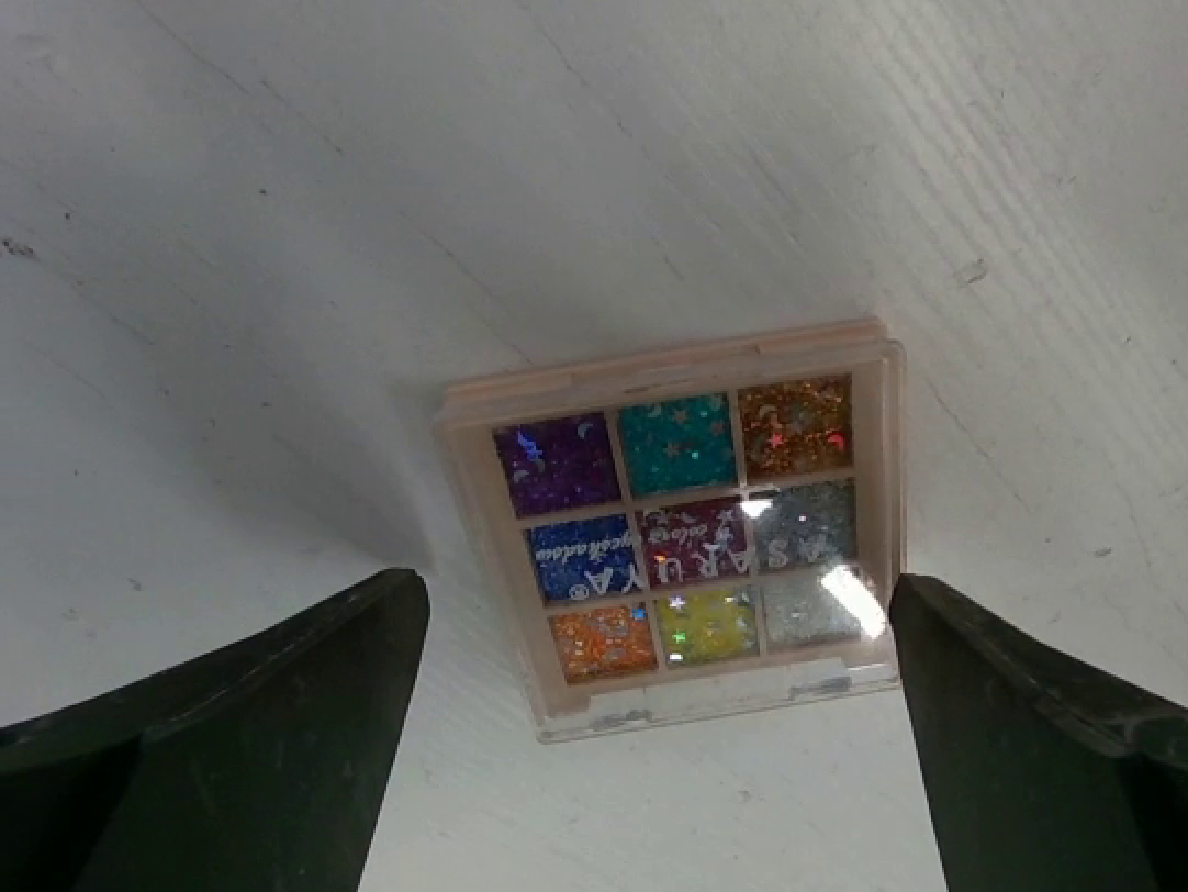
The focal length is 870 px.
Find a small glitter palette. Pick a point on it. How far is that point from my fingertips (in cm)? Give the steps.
Where the fingertips would meet: at (655, 591), depth ≈ 14.9 cm
Small glitter palette: at (684, 526), depth ≈ 14.8 cm
Forward = object depth − fingertip depth = 14.8 − 14.9 = -0.1 cm
Right of the fingertips ≈ 0.5 cm
Down from the fingertips ≈ -1.1 cm
Straight-line distance = √(forward² + right² + down²) = √((-0.1)² + 0.5² + (-1.1)²) = 1.2 cm
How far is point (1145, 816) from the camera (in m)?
0.067
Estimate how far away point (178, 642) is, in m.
0.163
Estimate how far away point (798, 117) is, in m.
0.118
